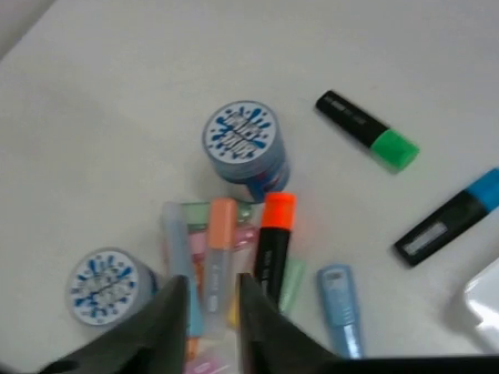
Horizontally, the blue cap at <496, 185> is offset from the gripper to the right.
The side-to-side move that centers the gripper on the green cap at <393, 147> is 5.8 inches to the right.
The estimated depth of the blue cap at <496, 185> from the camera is 13.3 inches.
